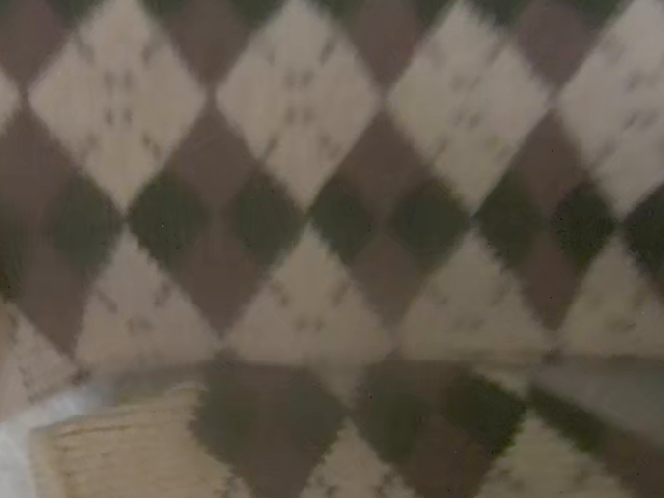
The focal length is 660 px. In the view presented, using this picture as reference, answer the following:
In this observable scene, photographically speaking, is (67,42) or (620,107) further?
(620,107)

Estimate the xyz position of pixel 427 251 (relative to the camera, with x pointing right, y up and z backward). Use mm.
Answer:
(14, -1, -123)

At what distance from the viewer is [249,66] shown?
0.385ft

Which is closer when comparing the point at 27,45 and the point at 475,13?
the point at 27,45

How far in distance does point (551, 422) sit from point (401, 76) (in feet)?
0.191

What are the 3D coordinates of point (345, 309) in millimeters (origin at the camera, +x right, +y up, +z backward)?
(1, -10, -117)

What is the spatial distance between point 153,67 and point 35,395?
54 mm

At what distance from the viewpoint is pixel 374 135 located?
12.3 cm

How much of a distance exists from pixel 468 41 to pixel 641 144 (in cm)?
3.3

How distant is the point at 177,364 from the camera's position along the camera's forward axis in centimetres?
10.8

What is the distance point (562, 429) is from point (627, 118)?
0.165 ft

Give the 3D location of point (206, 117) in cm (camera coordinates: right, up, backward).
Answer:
(-2.1, 2.0, -11.3)

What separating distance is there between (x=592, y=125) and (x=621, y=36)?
0.049 feet

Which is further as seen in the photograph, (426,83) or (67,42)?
(426,83)

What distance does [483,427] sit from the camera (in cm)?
11.9

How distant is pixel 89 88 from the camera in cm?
10.6

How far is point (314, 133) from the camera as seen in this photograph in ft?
0.392

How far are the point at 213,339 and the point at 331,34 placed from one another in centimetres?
5.1

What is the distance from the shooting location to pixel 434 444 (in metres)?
0.116

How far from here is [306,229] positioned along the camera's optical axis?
0.381ft

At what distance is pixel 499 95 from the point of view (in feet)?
0.433
